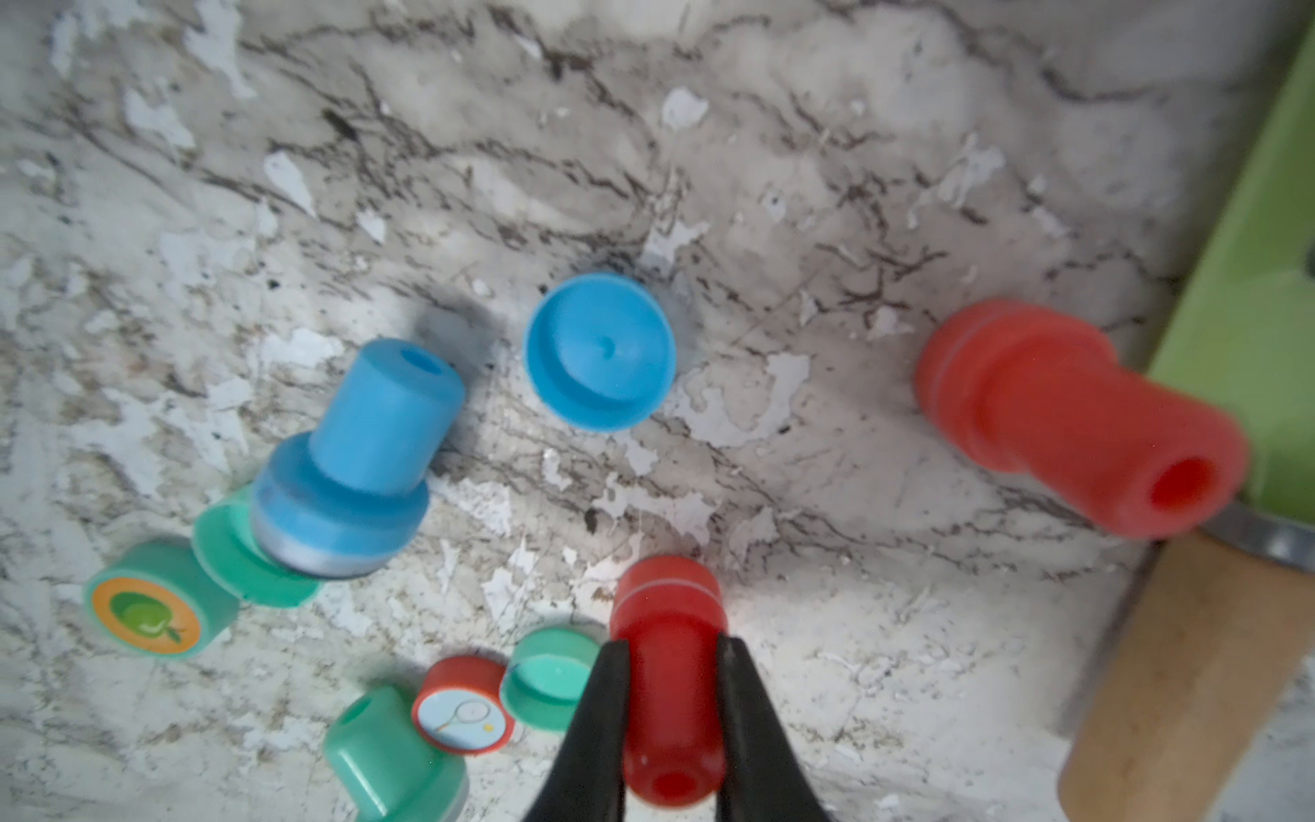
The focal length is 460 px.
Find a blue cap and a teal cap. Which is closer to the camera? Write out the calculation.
Blue cap: pixel (600, 340), depth ~ 8.5 cm
Teal cap: pixel (555, 655), depth ~ 11.0 cm
Compare the depths: 8.5 < 11.0
Closer: blue cap
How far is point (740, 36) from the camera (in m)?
0.069
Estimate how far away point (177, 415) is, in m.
0.092
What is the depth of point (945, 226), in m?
0.080
